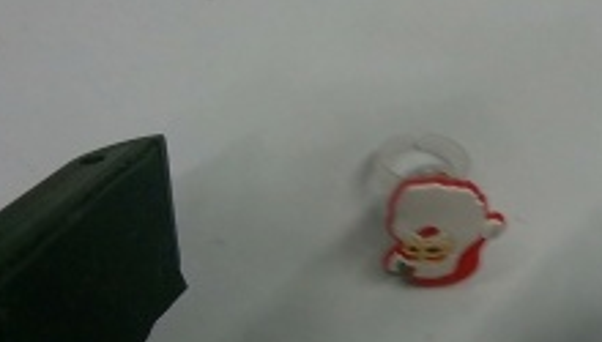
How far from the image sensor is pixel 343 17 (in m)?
0.15

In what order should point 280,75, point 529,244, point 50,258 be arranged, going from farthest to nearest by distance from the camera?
1. point 280,75
2. point 529,244
3. point 50,258

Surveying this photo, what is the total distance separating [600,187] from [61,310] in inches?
4.25

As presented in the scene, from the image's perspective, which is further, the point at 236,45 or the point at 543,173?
the point at 236,45

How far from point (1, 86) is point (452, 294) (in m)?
0.11

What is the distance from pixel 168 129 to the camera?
0.457 feet

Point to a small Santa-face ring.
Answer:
[439, 225]

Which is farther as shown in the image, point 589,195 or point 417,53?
point 417,53

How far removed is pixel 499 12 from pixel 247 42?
6.6cm

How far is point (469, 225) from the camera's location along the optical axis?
106 millimetres

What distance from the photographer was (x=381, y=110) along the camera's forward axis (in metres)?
0.14

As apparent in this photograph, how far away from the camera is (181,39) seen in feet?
0.50

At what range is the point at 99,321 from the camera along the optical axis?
7.7cm

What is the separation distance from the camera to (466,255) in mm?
111

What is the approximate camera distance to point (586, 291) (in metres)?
0.11

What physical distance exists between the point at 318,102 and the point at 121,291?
71 mm

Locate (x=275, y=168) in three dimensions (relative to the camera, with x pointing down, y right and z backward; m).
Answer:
(-0.001, -0.005, -0.133)

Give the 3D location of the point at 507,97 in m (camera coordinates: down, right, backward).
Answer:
(-0.018, 0.050, -0.137)
